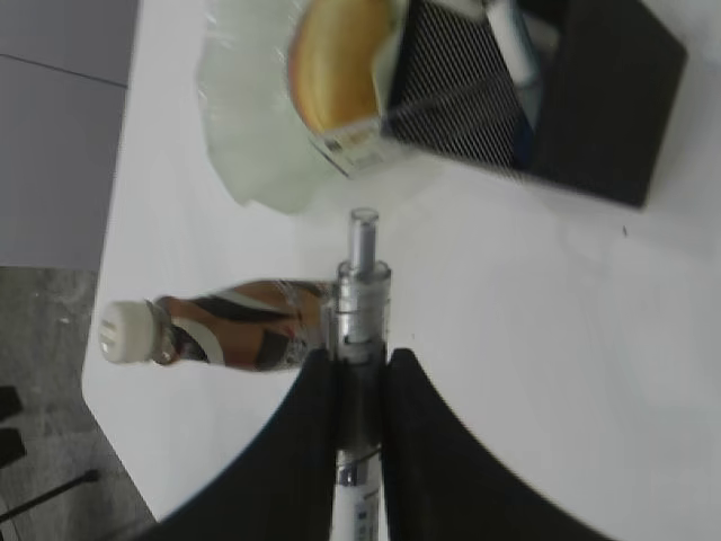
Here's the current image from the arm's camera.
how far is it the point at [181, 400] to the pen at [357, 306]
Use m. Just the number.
0.524

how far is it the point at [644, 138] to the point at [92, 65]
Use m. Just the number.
1.051

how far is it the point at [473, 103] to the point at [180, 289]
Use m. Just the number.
0.423

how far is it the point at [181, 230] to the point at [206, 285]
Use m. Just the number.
0.078

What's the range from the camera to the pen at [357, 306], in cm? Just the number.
10.2

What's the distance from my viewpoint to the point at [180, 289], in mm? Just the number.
581

